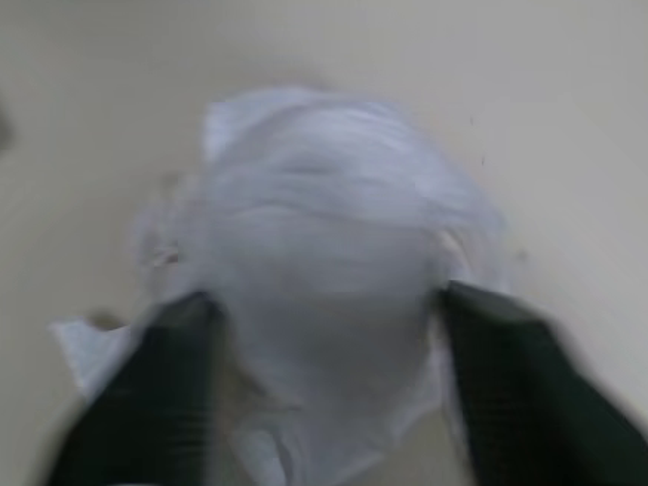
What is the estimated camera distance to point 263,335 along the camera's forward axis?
94 mm

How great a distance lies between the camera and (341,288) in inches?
3.69

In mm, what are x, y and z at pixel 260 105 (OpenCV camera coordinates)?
(-14, -29, 125)

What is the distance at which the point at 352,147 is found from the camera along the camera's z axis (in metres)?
0.103

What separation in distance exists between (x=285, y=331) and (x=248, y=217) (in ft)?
0.065

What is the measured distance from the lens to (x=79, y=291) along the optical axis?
0.111m

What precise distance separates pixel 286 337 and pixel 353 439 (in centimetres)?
2.0

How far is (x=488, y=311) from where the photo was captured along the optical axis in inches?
3.35

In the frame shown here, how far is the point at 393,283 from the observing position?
0.314ft

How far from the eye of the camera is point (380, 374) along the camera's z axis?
0.096m

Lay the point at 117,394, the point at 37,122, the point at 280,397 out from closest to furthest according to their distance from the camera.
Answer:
the point at 117,394 < the point at 280,397 < the point at 37,122

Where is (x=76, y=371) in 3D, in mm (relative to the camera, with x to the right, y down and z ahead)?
(-44, 23, 100)

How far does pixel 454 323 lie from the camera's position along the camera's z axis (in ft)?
0.302

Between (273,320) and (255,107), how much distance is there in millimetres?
52

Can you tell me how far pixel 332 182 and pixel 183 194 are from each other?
4.1 centimetres

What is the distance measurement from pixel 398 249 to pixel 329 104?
0.033 metres

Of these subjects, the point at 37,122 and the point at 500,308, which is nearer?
the point at 500,308

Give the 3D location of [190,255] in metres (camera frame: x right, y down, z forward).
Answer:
(-0.024, 0.002, 0.102)

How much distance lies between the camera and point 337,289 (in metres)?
0.094

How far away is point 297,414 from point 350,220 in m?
0.032

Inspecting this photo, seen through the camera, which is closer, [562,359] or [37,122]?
[562,359]

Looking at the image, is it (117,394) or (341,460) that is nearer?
(117,394)

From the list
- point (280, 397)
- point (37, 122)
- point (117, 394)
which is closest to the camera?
point (117, 394)
